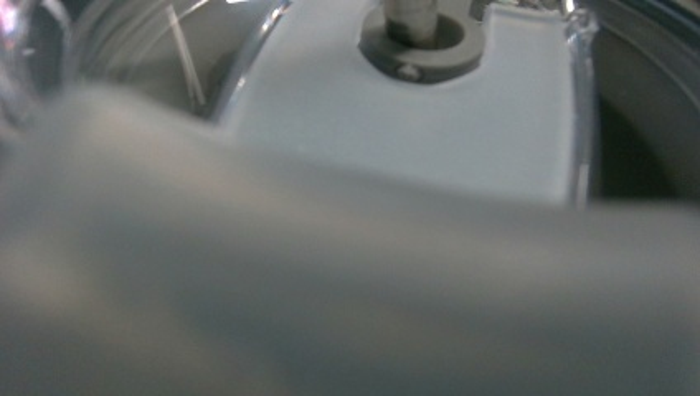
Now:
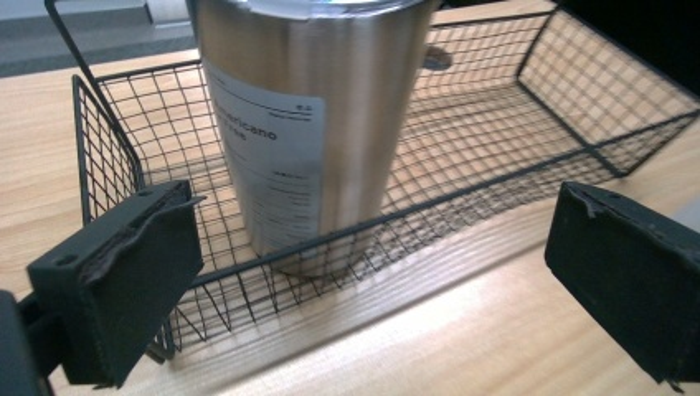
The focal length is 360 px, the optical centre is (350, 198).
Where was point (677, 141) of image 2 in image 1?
out of view
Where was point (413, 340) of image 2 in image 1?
out of view
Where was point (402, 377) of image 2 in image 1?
out of view
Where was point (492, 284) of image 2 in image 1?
out of view
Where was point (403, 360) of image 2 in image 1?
out of view
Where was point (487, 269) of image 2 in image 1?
out of view
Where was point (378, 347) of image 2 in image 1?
out of view
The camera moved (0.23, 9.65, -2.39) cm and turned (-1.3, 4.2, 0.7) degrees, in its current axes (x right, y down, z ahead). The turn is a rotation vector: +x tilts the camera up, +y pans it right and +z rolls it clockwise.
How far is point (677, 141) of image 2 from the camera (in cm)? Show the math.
Match in image 1: out of view, so can't triangulate
Estimated depth ≈ 34.2 cm
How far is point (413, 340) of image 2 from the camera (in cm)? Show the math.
Match in image 1: out of view, so can't triangulate
Estimated depth ≈ 20.7 cm
